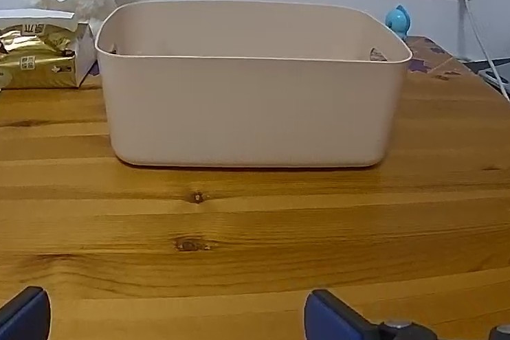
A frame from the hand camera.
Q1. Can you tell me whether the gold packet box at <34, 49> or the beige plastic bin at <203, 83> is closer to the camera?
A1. The beige plastic bin

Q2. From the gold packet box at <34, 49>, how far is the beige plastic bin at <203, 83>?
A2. About 32.9 cm

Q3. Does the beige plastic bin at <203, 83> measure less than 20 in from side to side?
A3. Yes

